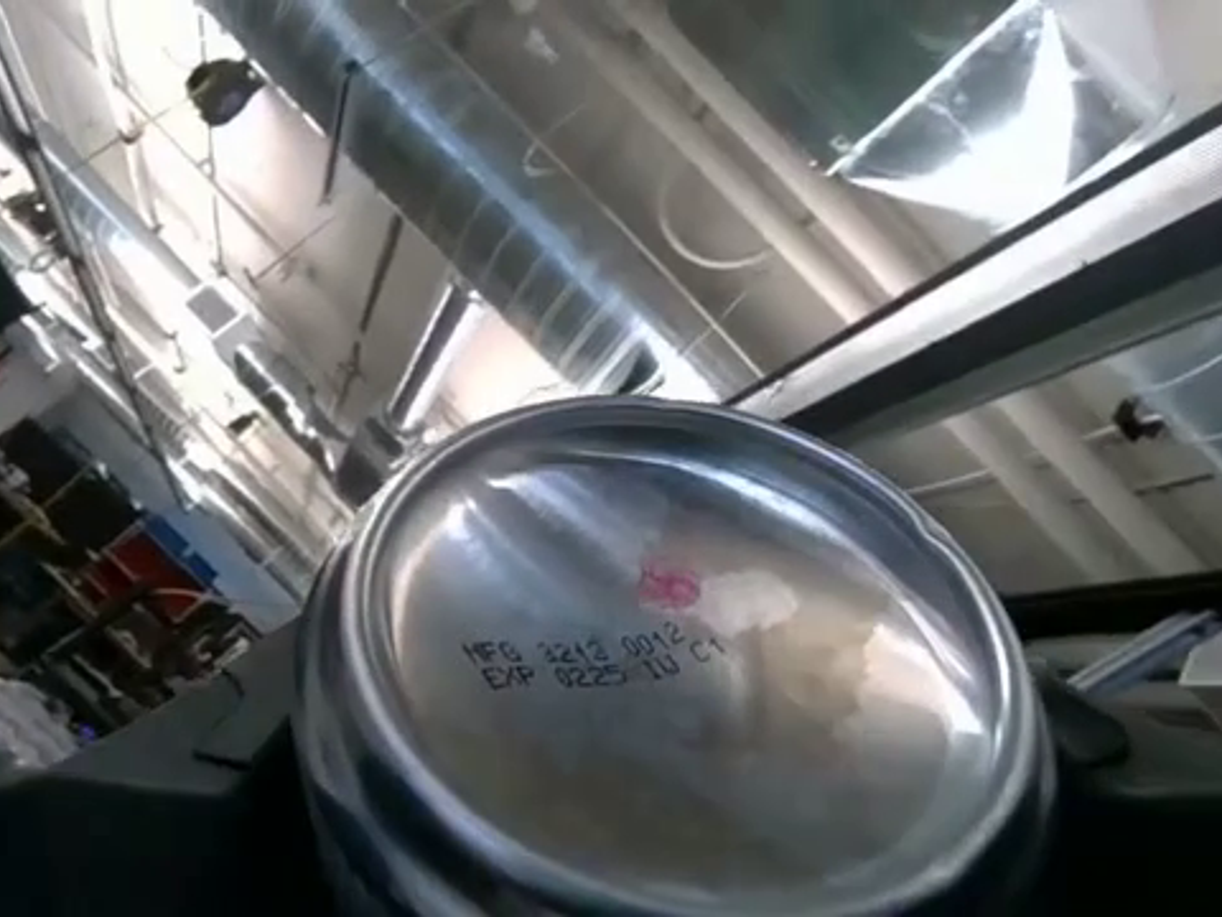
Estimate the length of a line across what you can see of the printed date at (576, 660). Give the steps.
Actual size: about 2.5 cm
Opposite edges: (476, 670), (725, 647)
Apparent size = sqrt((725 - 476)^2 + (670 - 647)^2) = 250 px
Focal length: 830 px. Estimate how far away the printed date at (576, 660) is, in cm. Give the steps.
Depth = focal length * actual size / apparent size = 830 * 2.5 / 250 = 8.3 cm
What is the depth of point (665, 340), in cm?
229.7
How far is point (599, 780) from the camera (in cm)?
7.0
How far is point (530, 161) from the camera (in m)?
2.275
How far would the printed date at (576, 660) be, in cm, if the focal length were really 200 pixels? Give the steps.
Depth = focal length * actual size / apparent size = 200 * 2.5 / 250 = 2.0 cm
